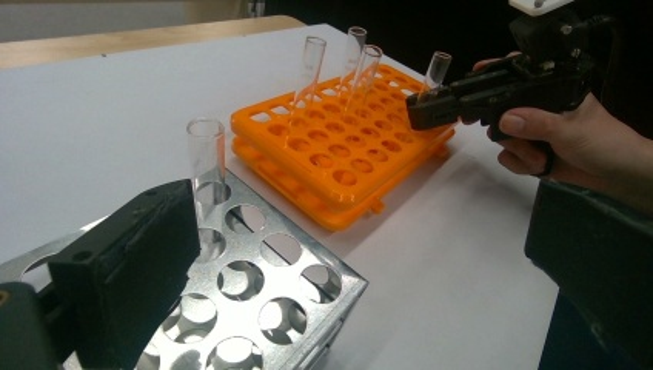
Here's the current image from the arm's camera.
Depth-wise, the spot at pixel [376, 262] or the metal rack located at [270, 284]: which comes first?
In the depth comparison of the spot at pixel [376, 262] and the metal rack located at [270, 284], the closer one is the metal rack located at [270, 284].
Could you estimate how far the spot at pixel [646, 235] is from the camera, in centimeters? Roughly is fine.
The range from the camera to the spot at pixel [646, 235] is 6 centimeters.
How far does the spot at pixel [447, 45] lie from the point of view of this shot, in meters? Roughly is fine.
The z-distance from the camera to the spot at pixel [447, 45] is 1.09 meters.
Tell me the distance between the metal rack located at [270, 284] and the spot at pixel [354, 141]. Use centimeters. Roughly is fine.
The estimated distance from the spot at pixel [354, 141] to the metal rack located at [270, 284] is 17 centimeters.
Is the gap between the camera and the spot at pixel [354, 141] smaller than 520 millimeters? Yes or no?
yes
